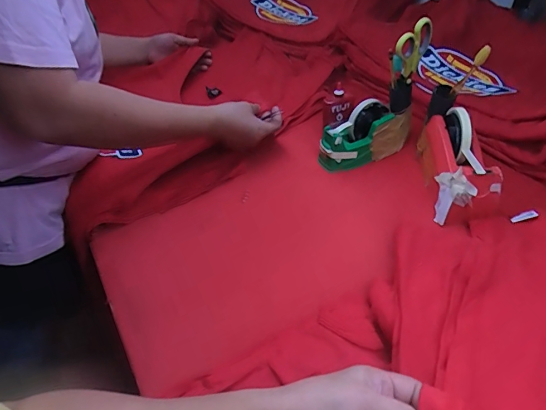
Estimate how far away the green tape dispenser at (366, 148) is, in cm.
72.9
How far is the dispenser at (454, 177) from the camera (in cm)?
63.5
